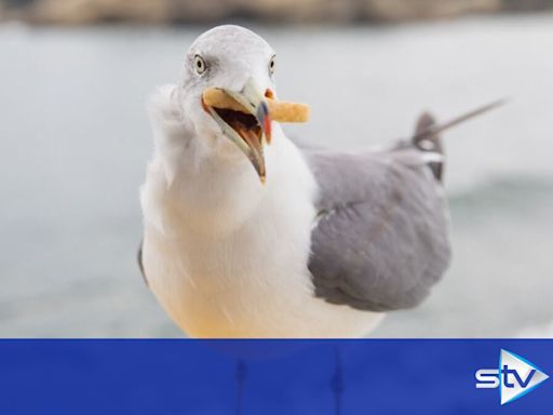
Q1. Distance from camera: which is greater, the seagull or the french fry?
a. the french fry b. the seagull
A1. b

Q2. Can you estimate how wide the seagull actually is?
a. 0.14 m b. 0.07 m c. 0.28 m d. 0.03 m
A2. a

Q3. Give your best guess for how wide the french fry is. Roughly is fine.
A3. 0.01 m

